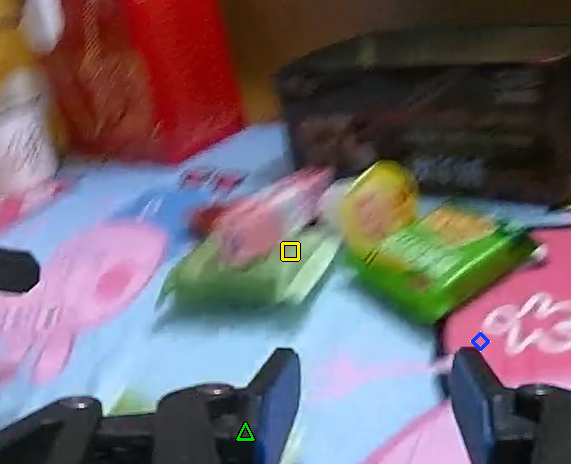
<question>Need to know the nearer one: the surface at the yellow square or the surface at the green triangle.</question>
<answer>The surface at the green triangle</answer>
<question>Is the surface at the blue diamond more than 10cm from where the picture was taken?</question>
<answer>Yep</answer>
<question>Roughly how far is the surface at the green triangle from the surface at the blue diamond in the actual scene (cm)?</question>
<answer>About 17.2cm</answer>
